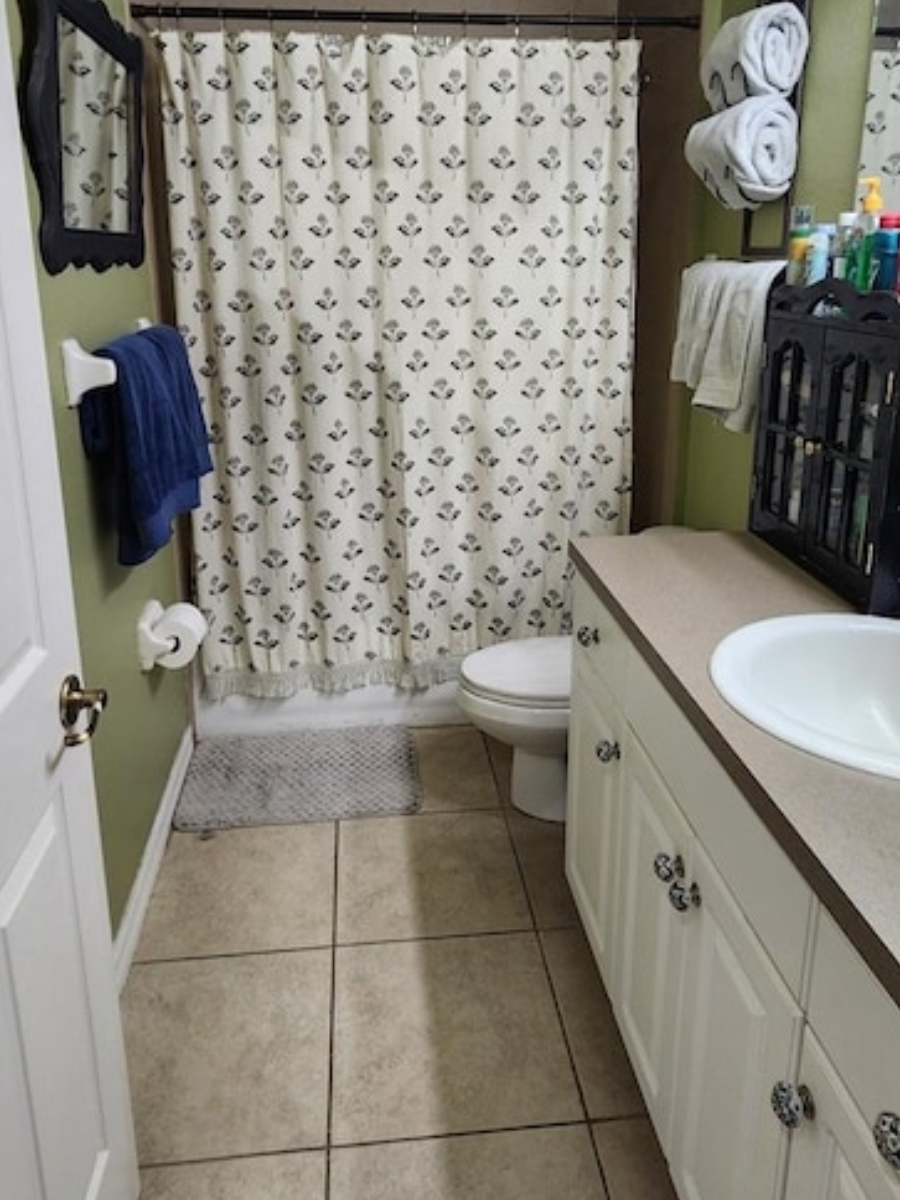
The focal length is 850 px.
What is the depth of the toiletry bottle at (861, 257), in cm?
139.6
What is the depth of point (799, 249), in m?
1.586
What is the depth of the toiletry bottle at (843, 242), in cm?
148.0
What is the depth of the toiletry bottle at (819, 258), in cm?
153.7
